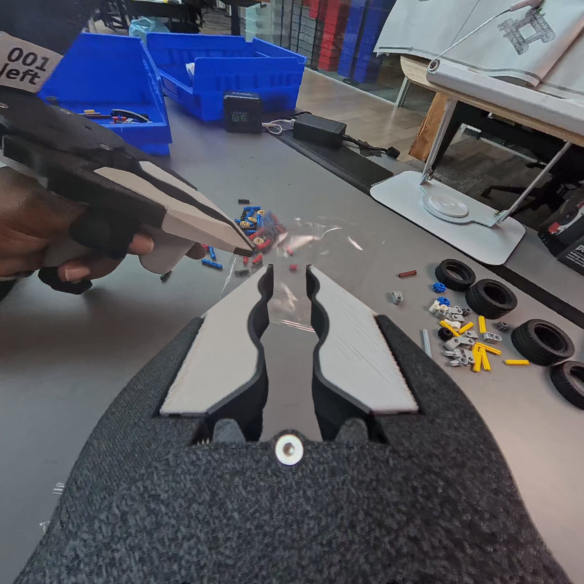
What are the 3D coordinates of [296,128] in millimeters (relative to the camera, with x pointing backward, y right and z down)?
(-523, 9, -348)

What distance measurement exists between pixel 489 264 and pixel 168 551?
419mm

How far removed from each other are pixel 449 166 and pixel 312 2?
381.6cm

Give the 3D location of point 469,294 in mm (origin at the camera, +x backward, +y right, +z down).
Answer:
(-283, 205, 3)

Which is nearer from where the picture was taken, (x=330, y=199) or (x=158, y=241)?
(x=158, y=241)

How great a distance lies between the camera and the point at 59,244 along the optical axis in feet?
0.562

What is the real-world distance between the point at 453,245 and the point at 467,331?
15.4 cm

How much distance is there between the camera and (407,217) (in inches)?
14.97

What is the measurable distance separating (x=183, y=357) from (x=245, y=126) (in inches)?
21.97

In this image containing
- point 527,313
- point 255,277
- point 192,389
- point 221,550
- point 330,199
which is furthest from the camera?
point 330,199

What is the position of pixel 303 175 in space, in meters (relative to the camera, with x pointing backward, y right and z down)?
(-0.430, 0.019, -0.204)

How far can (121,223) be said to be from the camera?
0.150 metres

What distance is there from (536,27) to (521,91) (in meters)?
0.058

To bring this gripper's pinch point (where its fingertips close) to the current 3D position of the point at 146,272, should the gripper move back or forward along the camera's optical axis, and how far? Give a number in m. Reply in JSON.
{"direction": "forward", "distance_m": 0.106}

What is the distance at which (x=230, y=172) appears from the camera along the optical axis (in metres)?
0.407

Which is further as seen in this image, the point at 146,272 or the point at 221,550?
the point at 146,272

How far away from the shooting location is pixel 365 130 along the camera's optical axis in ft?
8.569

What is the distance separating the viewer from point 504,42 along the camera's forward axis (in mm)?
261

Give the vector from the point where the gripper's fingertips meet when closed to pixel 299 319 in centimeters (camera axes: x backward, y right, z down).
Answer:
(-9.3, 0.8, 4.2)

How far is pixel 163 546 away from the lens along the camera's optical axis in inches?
1.56

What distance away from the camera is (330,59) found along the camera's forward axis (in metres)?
4.094

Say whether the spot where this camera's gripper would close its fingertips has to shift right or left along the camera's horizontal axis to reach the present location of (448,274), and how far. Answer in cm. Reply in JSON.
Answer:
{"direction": "right", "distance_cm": 18.8}

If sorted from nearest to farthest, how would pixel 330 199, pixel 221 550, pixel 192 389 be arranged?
pixel 221 550 < pixel 192 389 < pixel 330 199

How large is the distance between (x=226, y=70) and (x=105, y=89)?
0.257 meters

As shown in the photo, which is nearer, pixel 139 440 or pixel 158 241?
pixel 139 440

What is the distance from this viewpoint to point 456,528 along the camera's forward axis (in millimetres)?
41

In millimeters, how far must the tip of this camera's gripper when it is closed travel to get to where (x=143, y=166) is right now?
132
